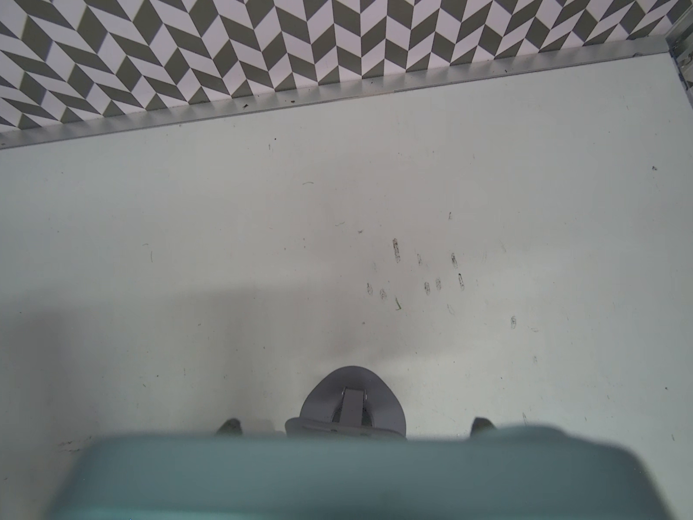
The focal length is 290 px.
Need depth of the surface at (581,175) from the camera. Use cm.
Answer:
Approx. 27.5 centimetres
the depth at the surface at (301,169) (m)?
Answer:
Approx. 0.298 metres
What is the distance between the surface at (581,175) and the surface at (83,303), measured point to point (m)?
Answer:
Approx. 0.480 metres
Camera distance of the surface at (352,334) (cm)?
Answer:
Approx. 24.7 centimetres
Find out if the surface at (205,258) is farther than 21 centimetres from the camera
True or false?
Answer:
True
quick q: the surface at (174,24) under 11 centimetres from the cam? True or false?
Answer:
False
